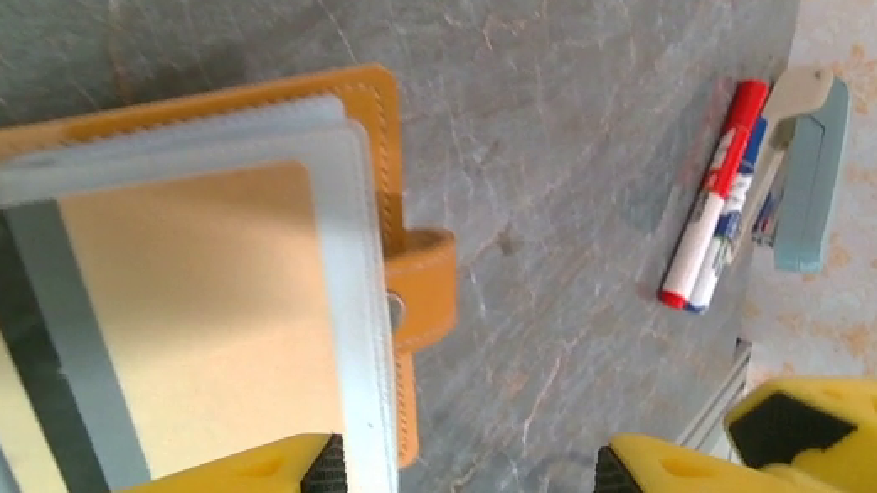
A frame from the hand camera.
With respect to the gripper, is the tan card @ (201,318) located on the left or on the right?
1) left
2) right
1) left
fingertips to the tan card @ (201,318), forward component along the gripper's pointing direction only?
2.1 centimetres.
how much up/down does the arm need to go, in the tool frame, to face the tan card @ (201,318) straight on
1.0 centimetres up.
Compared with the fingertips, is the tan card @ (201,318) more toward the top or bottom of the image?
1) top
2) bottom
1) top
